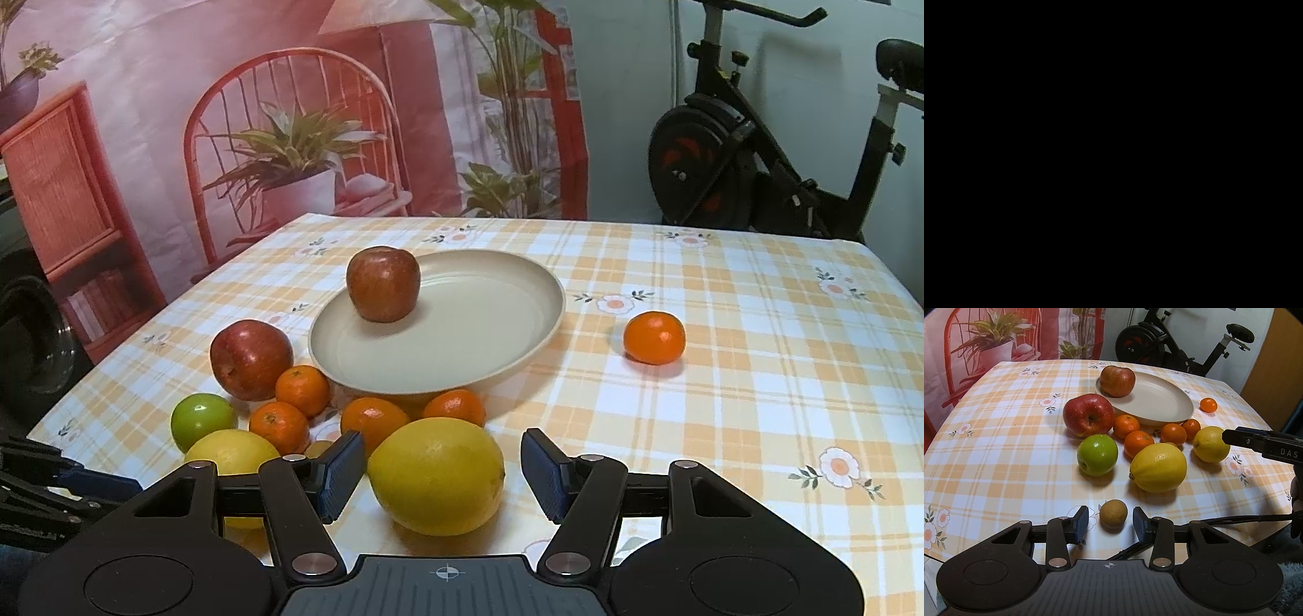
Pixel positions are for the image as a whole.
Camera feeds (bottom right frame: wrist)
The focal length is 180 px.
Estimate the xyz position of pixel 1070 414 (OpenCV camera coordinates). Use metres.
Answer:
(-0.050, -0.066, 0.209)

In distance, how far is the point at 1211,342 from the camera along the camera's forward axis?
38.61 inches

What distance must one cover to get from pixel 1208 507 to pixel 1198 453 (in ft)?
0.259

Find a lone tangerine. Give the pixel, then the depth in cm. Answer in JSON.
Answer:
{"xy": [1208, 405], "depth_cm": 33.7}

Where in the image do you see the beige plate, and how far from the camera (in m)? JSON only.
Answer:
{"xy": [1161, 403], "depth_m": 0.332}

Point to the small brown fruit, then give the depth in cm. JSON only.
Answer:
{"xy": [1114, 513], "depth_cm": 14.9}

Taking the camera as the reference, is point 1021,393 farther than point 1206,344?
No

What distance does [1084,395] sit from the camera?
0.215 m

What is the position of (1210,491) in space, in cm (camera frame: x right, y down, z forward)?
(13.9, 3.2, 21.7)

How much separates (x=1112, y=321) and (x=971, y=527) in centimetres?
171.9

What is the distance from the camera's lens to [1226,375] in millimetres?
1087

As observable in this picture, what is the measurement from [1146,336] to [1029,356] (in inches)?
38.34

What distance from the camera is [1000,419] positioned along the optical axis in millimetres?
255

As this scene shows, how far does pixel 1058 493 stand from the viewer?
19.1 cm

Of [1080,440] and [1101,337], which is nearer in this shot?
[1080,440]

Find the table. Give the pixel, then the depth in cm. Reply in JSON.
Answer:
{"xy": [995, 455], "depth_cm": 21.0}

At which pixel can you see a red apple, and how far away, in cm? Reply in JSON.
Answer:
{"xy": [1089, 414], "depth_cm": 21.3}

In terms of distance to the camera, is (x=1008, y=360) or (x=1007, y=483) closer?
(x=1007, y=483)

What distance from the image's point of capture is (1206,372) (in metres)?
0.992

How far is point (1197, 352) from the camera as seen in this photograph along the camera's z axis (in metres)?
1.126

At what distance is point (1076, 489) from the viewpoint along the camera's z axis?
19.7 centimetres

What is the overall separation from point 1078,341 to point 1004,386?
25.45 inches

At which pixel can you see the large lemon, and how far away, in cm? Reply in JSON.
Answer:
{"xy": [1157, 467], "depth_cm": 16.9}
